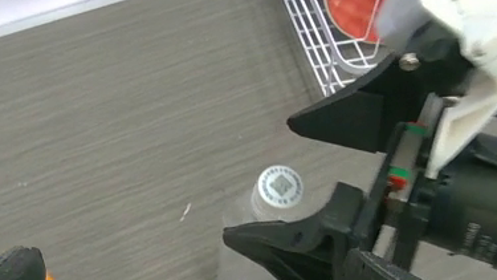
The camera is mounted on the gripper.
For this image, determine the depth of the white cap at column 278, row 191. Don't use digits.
Twelve inches.
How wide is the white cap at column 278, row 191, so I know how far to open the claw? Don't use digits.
One inch.
